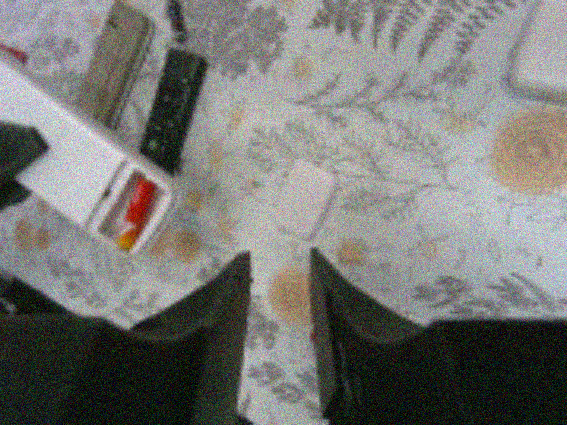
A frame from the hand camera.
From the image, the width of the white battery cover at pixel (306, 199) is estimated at 4 cm.
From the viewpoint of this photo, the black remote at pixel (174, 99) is 28 cm away.
